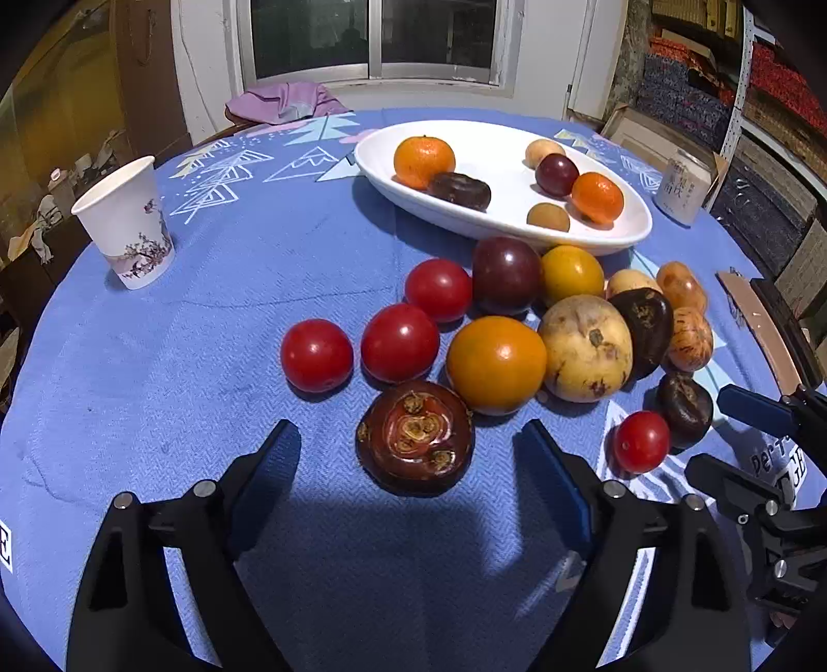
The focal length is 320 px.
The breadth of the dark brown fruit @ (414, 434) is about 1.6 inches.
When the dark brown fruit @ (414, 434) and the purple garment @ (268, 103) are compared by distance to the camera, the closer is the dark brown fruit.
